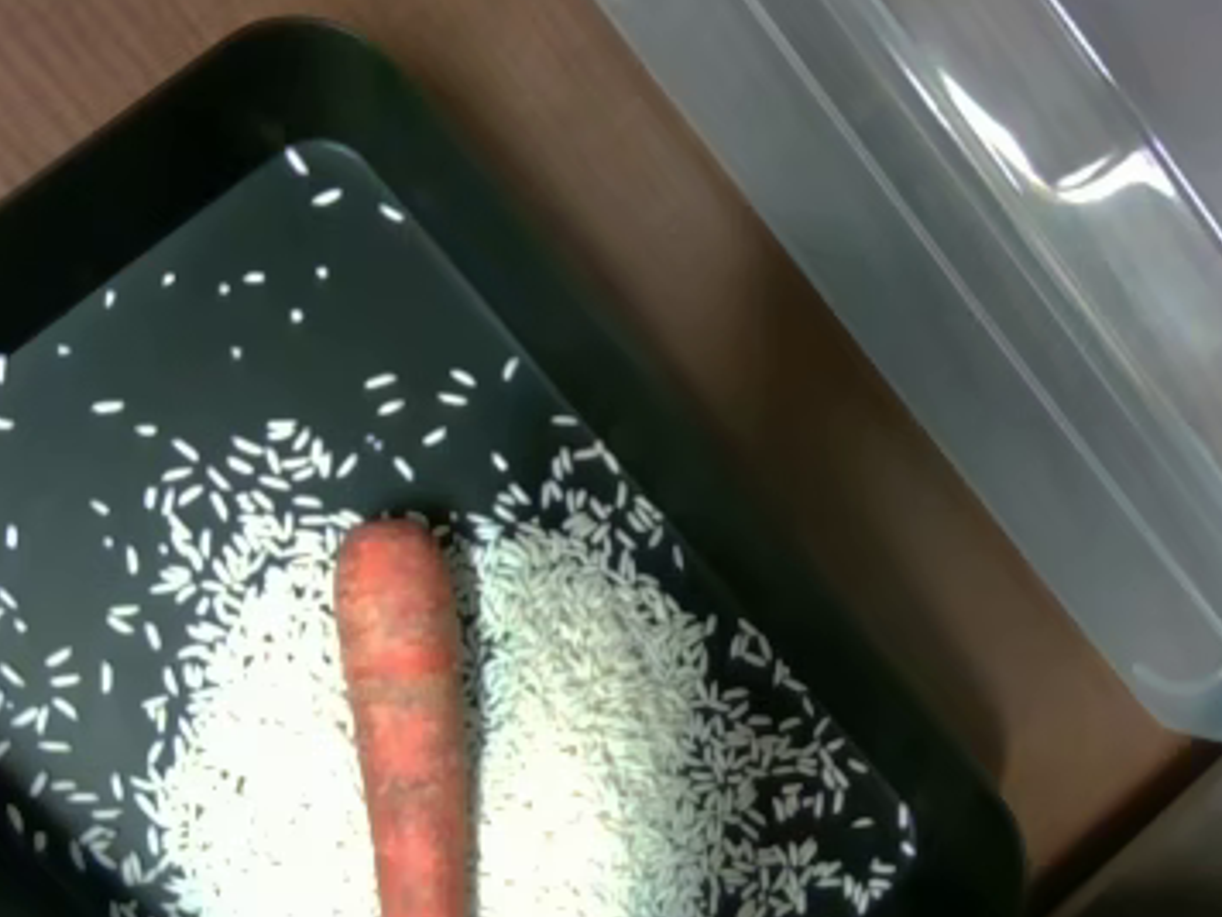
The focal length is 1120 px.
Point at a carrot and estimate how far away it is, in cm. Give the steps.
Pixel: (393, 585)
Edges: (367, 798), (469, 787)
Size in pixels = √((469 − 367)² + (798 − 787)²) = 103 px
Real size ≈ 2.4 cm
Depth = focal length × real size / size in pixels = 1120 × 2.4 / 103 = 26.1 cm
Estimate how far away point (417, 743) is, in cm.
25.6
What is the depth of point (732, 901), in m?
0.297
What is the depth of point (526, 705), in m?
0.284
